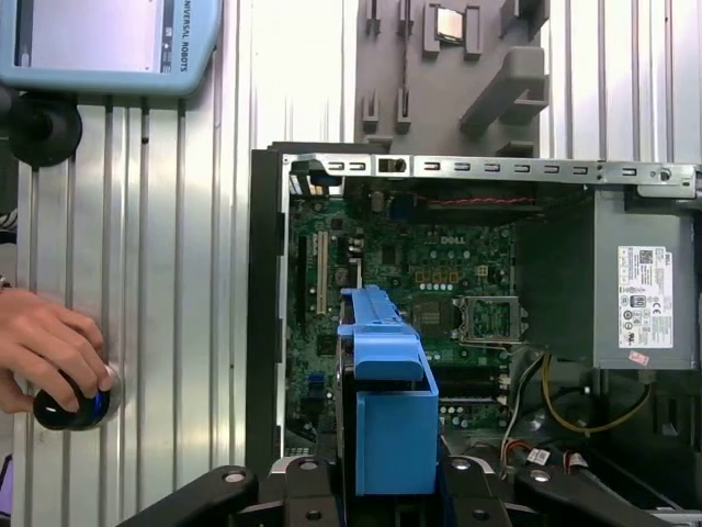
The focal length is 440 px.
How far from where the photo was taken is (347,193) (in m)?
0.440

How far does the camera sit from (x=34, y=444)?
468 millimetres

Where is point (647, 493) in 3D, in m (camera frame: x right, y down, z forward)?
(0.256, 0.192, 0.367)

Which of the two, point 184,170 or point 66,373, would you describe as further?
point 184,170

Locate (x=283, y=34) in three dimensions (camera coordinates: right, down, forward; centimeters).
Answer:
(-7.3, -26.5, 49.0)

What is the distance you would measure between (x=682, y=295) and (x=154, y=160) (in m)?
0.516

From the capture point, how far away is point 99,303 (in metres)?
0.476

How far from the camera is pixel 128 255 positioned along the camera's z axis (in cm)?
47.8

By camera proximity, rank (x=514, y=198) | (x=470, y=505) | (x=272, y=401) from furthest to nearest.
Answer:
(x=514, y=198) → (x=272, y=401) → (x=470, y=505)

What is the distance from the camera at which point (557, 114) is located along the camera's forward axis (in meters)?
0.496

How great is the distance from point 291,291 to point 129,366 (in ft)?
0.649

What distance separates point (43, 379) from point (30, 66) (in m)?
0.324

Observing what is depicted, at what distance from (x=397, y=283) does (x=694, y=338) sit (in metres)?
0.255

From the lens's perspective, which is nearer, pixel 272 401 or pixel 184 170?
pixel 272 401

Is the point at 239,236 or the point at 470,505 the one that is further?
the point at 239,236

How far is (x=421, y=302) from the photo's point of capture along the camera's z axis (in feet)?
1.525

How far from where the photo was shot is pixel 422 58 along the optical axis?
1.588ft

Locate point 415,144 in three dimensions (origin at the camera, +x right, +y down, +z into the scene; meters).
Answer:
(0.074, -0.137, 0.481)

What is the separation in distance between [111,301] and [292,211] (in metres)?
0.224

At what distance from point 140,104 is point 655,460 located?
2.040 ft

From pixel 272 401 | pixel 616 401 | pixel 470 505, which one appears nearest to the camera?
pixel 470 505

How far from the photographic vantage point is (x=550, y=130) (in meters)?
0.495

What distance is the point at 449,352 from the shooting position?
1.524 ft
